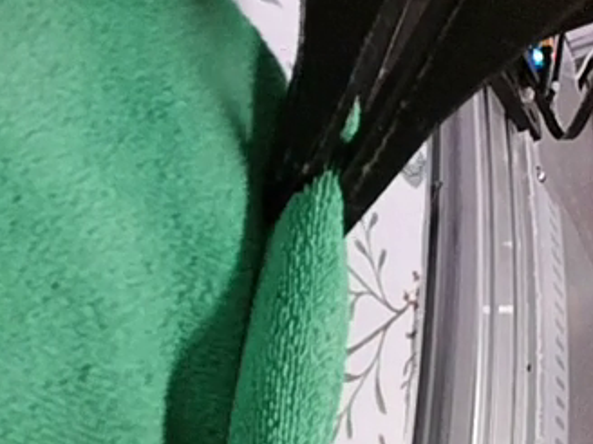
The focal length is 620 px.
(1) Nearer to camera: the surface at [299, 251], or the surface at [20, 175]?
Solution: surface at [20, 175]
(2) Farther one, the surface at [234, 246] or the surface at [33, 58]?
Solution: surface at [234, 246]
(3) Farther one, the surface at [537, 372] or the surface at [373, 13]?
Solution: surface at [537, 372]
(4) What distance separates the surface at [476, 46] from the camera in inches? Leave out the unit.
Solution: 3.5
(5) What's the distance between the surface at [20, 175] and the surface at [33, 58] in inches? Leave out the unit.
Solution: 0.7
